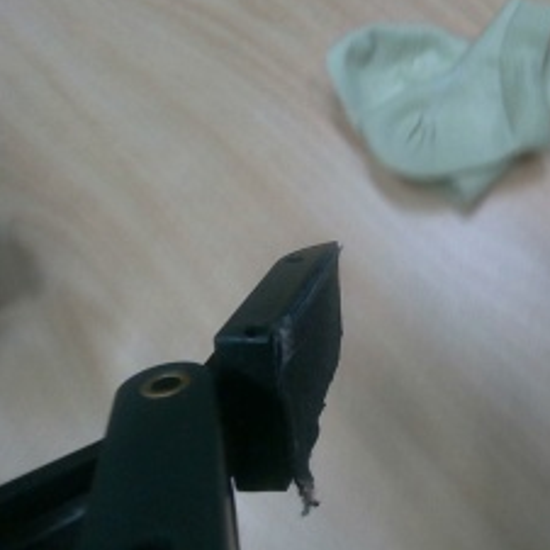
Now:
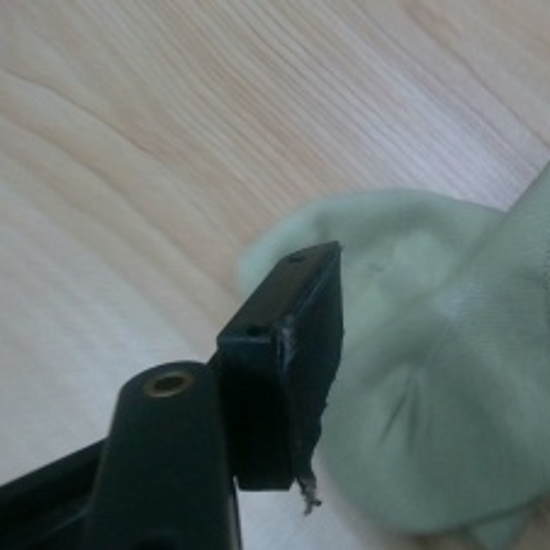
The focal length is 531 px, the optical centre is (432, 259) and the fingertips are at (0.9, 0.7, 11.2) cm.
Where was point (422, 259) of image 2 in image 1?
[431, 66]
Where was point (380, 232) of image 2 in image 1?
[406, 49]
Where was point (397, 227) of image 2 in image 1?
[416, 47]
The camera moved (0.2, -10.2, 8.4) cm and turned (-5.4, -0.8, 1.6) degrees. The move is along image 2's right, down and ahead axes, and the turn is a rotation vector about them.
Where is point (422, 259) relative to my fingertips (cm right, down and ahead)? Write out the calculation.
Same point in image 1: (431, 66)
Lens distortion: small
Without the rotation = (431, 66) rotated by (5.4, 0.8, -1.6) degrees = (432, 7)
Disparity in y = 7 - 259 = -252 px
Pixels from centre = 7 - 259 = -252 px
Depth = (focal length * move down - pixels from centre * move ahead) / disparity = (531 * (-10.2) - (-252) * 8.4) / (-252) = (-5416.2 - (-2116.8)) / (-252) = -3299.4 / (-252) = 13.1 cm
Right of the camera = (x - centre x) * depth / focal length = (422 - 432) * 13.1 / 531 = -0.2 cm
Down from the camera = (y - centre y) * depth / focal length = (259 - 259) * 13.1 / 531 = 0.0 cm
Offset = (right, down, depth) - fingertips = (-0.2, 0.0, 13.1) - (0.9, 0.7, 11.2) = (-1.1, -0.7, 1.9) cm
Is that point where the fingertips would close? no
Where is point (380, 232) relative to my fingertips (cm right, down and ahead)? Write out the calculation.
Same point in image 1: (406, 49)
Lens distortion: small
Without the rotation = (406, 49) rotated by (5.4, 0.8, -1.6) degrees = (406, -10)
Disparity in y = -10 - 232 = -242 px
Pixels from centre = -10 - 259 = -269 px
Depth = (focal length * move down - pixels from centre * move ahead) / disparity = (531 * (-10.2) - (-269) * 8.4) / (-242) = (-5416.2 - (-2259.6)) / (-242) = -3156.6 / (-242) = 13.0 cm
Right of the camera = (x - centre x) * depth / focal length = (380 - 432) * 13.0 / 531 = -1.3 cm
Down from the camera = (y - centre y) * depth / focal length = (232 - 259) * 13.0 / 531 = -0.7 cm
Offset = (right, down, depth) - fingertips = (-1.3, -0.7, 13.0) - (0.9, 0.7, 11.2) = (-2.2, -1.4, 1.8) cm
Is that point where the fingertips would close? no
